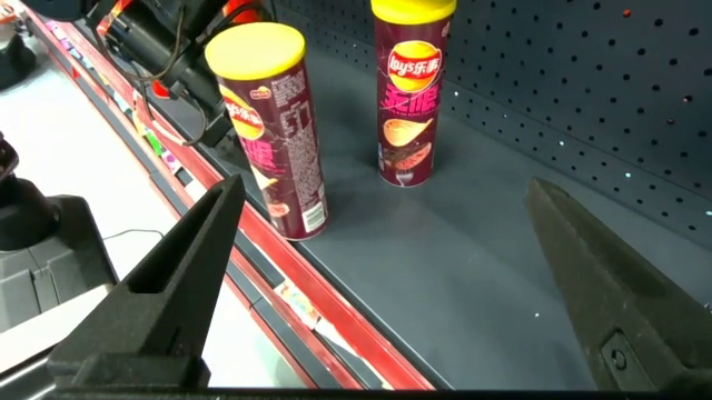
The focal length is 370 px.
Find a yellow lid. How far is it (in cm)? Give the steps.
Pixel: (258, 49)
Endpoints: (205, 58), (304, 44)
Apparent span = √((304 - 205)² + (58 - 44)²) = 100 px
Physical span ≈ 7.0 cm
Depth = focal length · physical span / apparent span = 370 · 7.0 / 100 = 25.9 cm
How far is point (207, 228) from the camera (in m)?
0.09
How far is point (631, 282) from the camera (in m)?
0.08
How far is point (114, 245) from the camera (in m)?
1.55
